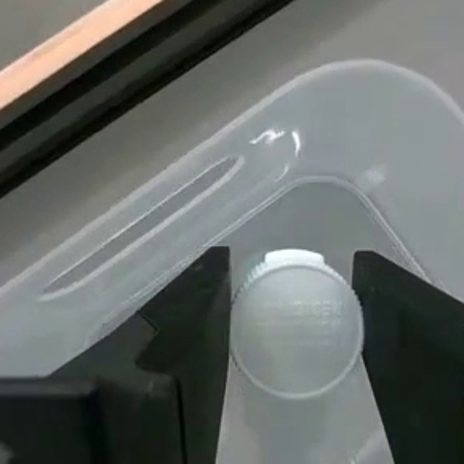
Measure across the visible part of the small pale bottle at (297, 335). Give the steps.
Actual size: about 2.8 cm
Opposite edges: (297, 250), (297, 397)
Apparent size = 397 - 250 = 147 px
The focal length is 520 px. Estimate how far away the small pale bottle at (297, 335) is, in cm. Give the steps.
Depth = focal length * actual size / apparent size = 520 * 2.8 / 147 = 9.9 cm
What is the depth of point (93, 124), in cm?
18.7
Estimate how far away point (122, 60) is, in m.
0.178
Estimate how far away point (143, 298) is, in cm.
18.3
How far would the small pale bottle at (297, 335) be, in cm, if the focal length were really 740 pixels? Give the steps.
Depth = focal length * actual size / apparent size = 740 * 2.8 / 147 = 14.1 cm
